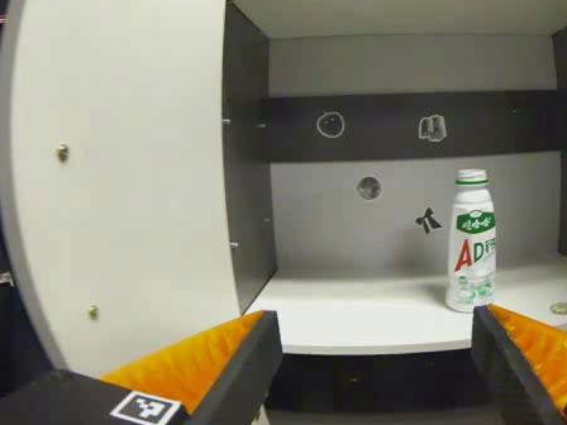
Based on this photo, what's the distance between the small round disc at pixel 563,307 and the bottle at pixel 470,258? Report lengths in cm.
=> About 15.3 cm.
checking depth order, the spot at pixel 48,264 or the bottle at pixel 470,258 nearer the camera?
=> The spot at pixel 48,264.
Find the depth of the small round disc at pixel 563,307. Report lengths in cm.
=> About 41.6 cm.
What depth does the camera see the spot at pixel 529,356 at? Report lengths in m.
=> About 0.104 m.
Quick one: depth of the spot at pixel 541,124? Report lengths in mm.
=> About 591 mm.
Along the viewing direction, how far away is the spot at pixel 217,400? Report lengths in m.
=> About 0.104 m.
